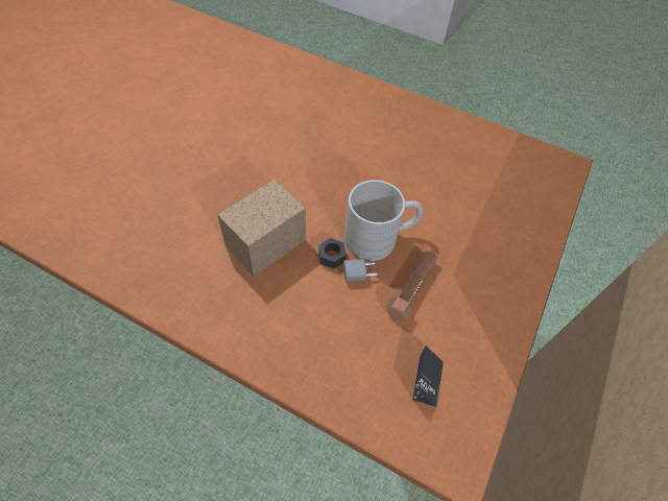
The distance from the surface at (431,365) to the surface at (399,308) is 88 millimeters.
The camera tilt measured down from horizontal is 56 deg.
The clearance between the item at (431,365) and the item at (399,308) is 50 millimeters.
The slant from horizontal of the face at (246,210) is 0 deg.
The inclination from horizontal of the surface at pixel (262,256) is 90 deg.
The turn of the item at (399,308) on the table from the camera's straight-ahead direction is 28 deg.
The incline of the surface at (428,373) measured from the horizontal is 50 deg.
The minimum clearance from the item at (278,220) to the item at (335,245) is 30 millimeters.
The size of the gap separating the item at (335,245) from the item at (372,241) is 7 millimeters.
